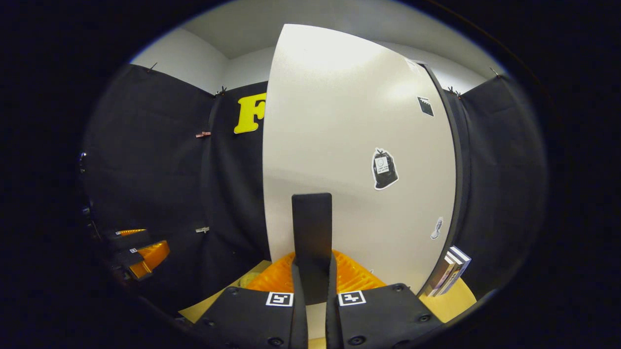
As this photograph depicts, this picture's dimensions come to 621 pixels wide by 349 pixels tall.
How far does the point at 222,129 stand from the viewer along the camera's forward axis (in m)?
0.861

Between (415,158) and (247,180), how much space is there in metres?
0.870

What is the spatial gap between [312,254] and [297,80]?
178 millimetres

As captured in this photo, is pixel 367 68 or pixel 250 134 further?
pixel 250 134

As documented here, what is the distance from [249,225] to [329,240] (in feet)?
2.843

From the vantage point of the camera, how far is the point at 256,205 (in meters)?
0.847

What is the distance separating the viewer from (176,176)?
2.406ft

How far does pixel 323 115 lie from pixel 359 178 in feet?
0.231

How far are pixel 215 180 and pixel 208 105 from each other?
0.619 metres

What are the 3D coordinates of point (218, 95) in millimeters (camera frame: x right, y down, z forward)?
(-677, -661, 876)

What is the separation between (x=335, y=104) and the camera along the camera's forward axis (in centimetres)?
13.1

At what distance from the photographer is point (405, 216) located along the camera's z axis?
12.5cm

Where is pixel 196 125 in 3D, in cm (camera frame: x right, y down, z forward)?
(-76.2, -37.8, 80.0)

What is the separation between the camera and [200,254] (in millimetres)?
770

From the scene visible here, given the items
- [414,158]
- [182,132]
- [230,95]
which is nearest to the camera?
[414,158]

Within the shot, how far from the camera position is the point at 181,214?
75.3 centimetres

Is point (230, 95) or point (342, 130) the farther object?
point (230, 95)

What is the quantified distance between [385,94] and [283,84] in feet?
0.341

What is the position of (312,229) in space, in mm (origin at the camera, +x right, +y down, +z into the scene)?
(1, 43, 100)

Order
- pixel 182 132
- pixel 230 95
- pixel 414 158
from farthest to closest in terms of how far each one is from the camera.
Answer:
1. pixel 230 95
2. pixel 182 132
3. pixel 414 158

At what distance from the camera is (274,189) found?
130 mm

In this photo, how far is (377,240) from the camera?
5.00 inches
